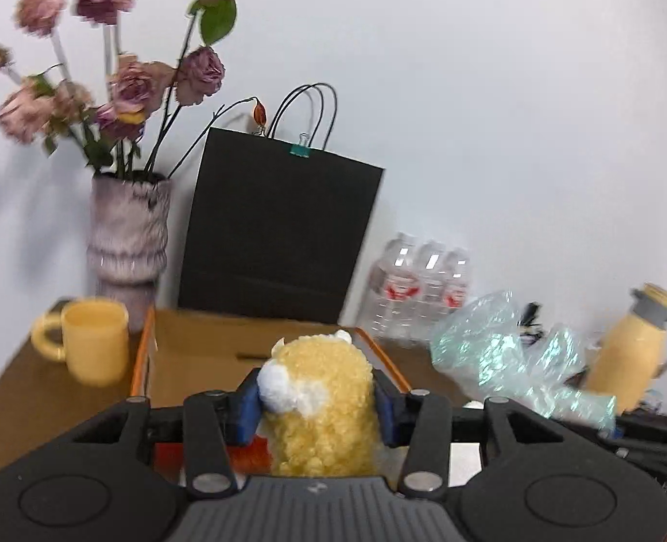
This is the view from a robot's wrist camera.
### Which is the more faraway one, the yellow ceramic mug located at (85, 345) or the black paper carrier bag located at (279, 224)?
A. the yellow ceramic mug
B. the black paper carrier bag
B

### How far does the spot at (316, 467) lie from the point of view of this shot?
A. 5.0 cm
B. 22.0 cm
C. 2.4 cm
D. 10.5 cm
D

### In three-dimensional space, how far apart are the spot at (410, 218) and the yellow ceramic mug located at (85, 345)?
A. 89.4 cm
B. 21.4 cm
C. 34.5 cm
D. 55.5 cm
D

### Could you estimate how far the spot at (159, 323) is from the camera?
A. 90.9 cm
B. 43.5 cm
B

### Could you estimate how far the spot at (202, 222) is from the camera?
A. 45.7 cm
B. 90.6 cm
A

